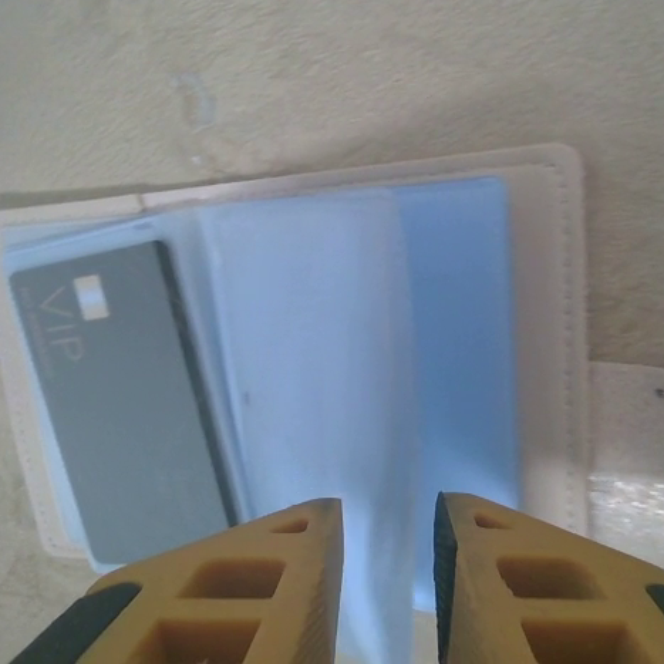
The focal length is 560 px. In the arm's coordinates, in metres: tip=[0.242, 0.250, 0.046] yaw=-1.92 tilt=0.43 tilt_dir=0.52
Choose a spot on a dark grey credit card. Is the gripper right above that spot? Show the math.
Dark grey credit card: at (103, 319)
Where the gripper would land: (441, 448)
Gap right in the picture ~ -0.093 m
Gap up in the picture ~ 0.022 m
Picture right, in the arm's axes = (cos(yaw), sin(yaw)) = (cos(-1.92), sin(-1.92)) = (-0.342, -0.940)
Picture up, in the arm's axes = (-sin(yaw), cos(yaw)) = (0.940, -0.342)
Move = gap right * picture right + gap up * picture up = -0.093 * (-0.342, -0.940) + 0.022 * (0.940, -0.342) = (0.052, 0.080) m
New position = tip + move = (0.242, 0.250) + (0.052, 0.080) = (0.294, 0.330) m
Distance to move = sqrt(0.052**2 + 0.080**2) = 0.095 m
Lined up (within 0.02 m)? 0.095 >= 0.02, so no
